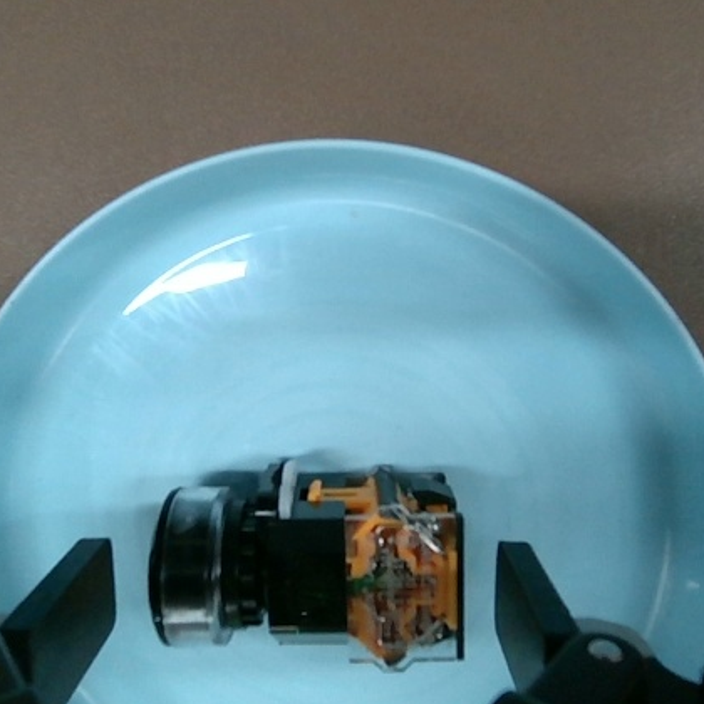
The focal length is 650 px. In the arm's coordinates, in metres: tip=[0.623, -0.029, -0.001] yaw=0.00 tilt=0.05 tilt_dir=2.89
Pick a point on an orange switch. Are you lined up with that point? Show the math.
Orange switch: at (349, 577)
Going straight down, the gripper lands at: (304, 578)
Offset right in the image ≈ 0.013 m
Offset up in the image ≈ 0.012 m
Image right, in the arm's axes = (cos(yaw), sin(yaw)) = (cos(0.00), sin(0.00)) = (1.000, 0.000)
Image up, in the arm's axes = (-sin(yaw), cos(yaw)) = (0.000, 1.000)
Move = offset right × image right + offset up × image up = 0.013 × (1.000, 0.000) + 0.012 × (0.000, 1.000) = (0.013, 0.012) m
Target = tip + move = (0.623, -0.029) + (0.013, 0.012) = (0.636, -0.017) m
Distance to move = √(0.013² + 0.012²) = 0.018 m
Lined up (within 0.02 m)? 0.018 < 0.02, so yes
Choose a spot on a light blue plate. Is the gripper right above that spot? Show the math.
Light blue plate: at (341, 275)
Going straight down, the gripper lands at: (304, 578)
Offset right in the image ≈ 0.011 m
Offset up in the image ≈ 0.076 m
Image right, in the arm's axes = (cos(yaw), sin(yaw)) = (cos(0.00), sin(0.00)) = (1.000, 0.000)
Image up, in the arm's axes = (-sin(yaw), cos(yaw)) = (0.000, 1.000)
Move = offset right × image right + offset up × image up = 0.011 × (1.000, 0.000) + 0.076 × (0.000, 1.000) = (0.011, 0.076) m
Target = tip + move = (0.623, -0.029) + (0.011, 0.076) = (0.634, 0.047) m
Distance to move = √(0.011² + 0.076²) = 0.077 m
Lined up (within 0.02 m)? 0.077 ≥ 0.02, so no
